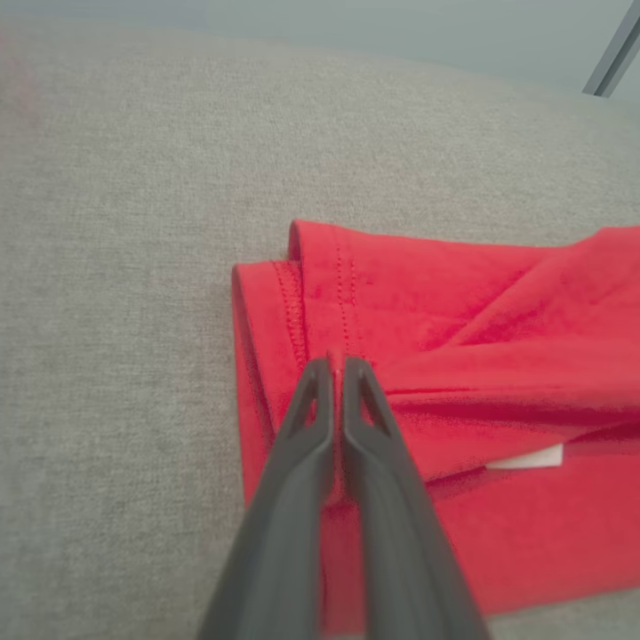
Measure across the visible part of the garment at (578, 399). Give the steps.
Physical size ≈ 12.3 cm
Edges: (573, 244), (586, 594)
Size in pixels = √((586 - 573)² + (594 - 244)²) = 350 px
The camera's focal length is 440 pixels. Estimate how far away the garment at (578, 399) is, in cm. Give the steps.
Distance from the camera = focal length · physical size / size in pixels = 440 · 12.3 / 350 = 15.5 cm
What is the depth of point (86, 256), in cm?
15.6
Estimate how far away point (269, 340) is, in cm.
13.6
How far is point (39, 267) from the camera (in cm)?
15.0
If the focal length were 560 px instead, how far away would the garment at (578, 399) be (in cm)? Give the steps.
Distance from the camera = focal length · physical size / size in pixels = 560 · 12.3 / 350 = 19.7 cm
